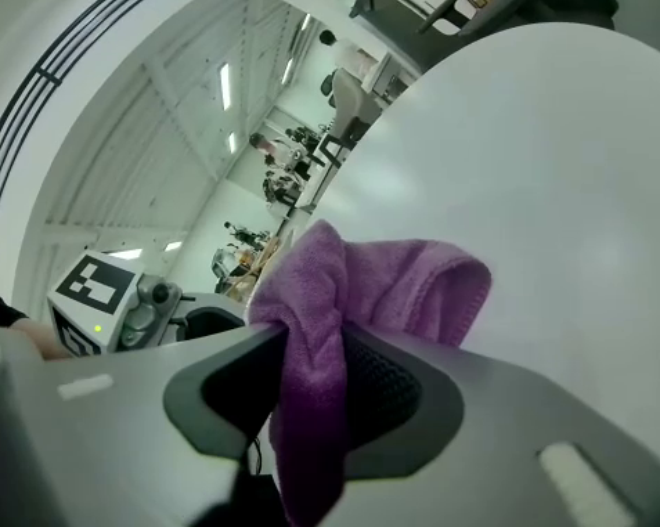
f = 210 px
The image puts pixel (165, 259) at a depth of 4.35 meters.
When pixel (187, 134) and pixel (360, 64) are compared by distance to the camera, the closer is pixel (360, 64).
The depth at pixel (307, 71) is 3.51 meters.
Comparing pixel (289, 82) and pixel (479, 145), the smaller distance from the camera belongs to pixel (479, 145).
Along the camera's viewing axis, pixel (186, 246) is 4.48 meters out.
